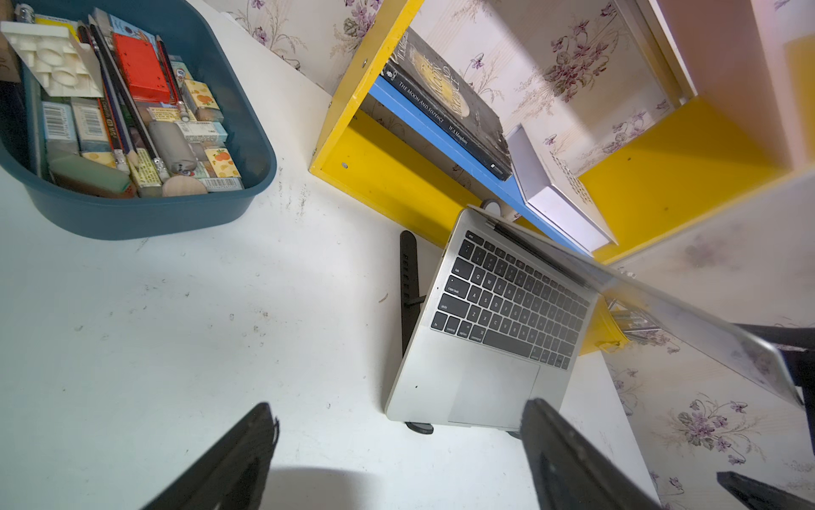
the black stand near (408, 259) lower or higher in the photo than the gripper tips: higher
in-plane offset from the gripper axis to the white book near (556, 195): 22.8 centimetres to the right and 3.3 centimetres down
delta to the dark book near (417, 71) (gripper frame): 1.8 centimetres to the right, 11.4 centimetres up and 33.6 centimetres forward
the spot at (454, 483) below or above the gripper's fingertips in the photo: below
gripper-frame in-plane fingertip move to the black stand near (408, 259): 0.9 centimetres to the right and 11.1 centimetres down
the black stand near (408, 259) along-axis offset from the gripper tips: 30.8 centimetres
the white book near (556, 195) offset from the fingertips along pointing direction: 35.0 centimetres
